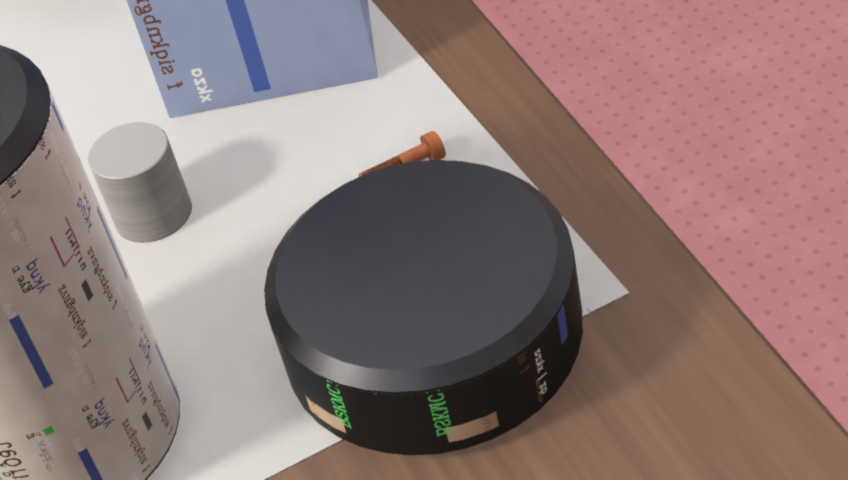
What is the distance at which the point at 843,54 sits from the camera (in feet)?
5.509

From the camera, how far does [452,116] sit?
0.536 meters

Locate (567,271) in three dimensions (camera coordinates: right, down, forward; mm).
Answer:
(38, 8, 437)

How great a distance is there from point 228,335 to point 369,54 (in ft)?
0.380

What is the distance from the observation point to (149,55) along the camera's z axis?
53.8cm

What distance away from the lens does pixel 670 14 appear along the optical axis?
69.58 inches

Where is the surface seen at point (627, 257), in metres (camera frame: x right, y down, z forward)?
(0.059, 0.005, 0.482)

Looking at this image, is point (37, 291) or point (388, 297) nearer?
point (37, 291)

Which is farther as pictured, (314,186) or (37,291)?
(314,186)

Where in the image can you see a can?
[426, 306]

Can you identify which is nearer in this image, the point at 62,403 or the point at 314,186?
the point at 62,403

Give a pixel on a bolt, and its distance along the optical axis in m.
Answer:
(418, 152), 0.517 m

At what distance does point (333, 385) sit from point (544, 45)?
4.493 feet

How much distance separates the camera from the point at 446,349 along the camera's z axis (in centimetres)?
42.1

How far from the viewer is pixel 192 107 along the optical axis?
55.6 centimetres

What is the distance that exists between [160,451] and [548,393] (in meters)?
0.106

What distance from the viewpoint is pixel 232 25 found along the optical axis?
1.750ft

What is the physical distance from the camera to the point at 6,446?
0.416 meters

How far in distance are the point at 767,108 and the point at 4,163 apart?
135.1 cm
